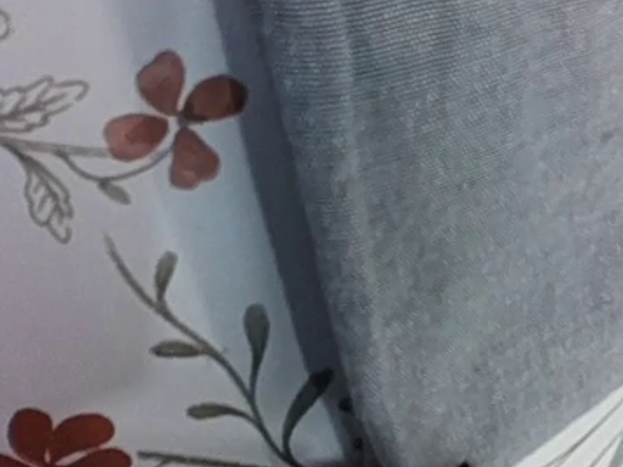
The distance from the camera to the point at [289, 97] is 2.5 inches.
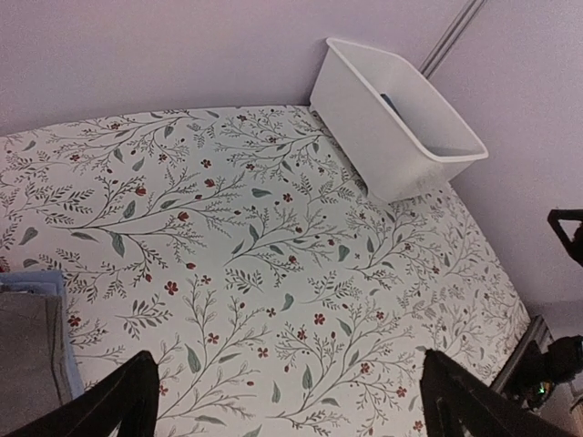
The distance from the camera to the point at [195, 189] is 17.5 inches.
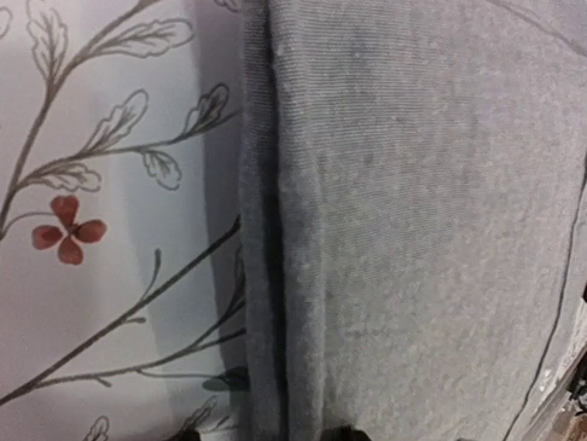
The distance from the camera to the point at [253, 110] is 2.7 inches.
